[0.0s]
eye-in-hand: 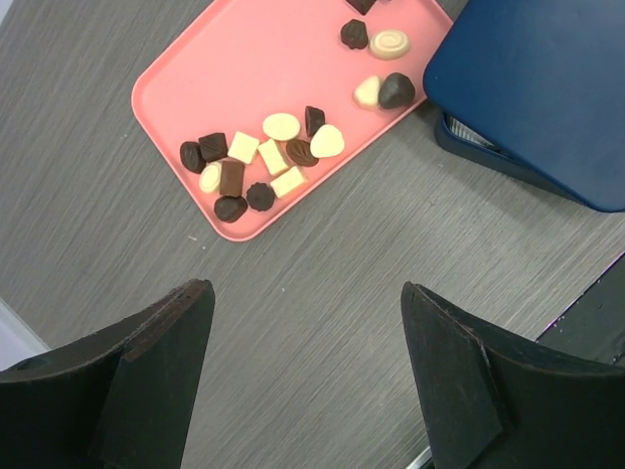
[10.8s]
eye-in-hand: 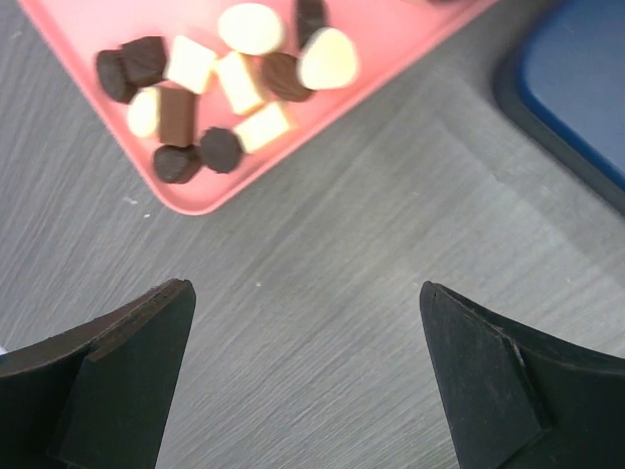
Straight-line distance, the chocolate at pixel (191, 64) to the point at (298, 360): 21.9 centimetres.
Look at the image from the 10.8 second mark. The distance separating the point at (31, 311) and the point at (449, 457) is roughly 39.0 centimetres.
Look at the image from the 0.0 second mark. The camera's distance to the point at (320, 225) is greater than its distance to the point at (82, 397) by 34.7 centimetres.
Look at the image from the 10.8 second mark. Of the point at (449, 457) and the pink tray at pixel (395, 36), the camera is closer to the pink tray at pixel (395, 36).
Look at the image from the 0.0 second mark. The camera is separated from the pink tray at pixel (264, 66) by 41.3 centimetres.
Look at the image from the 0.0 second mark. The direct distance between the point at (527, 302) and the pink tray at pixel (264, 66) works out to 35.1 centimetres.
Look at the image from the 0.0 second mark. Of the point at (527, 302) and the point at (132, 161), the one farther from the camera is the point at (132, 161).
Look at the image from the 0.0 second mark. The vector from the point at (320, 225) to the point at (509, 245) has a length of 18.3 centimetres.
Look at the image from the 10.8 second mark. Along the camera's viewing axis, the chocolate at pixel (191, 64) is 24.1 centimetres out.
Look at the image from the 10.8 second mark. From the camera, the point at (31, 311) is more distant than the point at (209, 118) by 10.8 centimetres.
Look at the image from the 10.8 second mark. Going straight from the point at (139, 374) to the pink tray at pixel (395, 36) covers 21.0 centimetres.
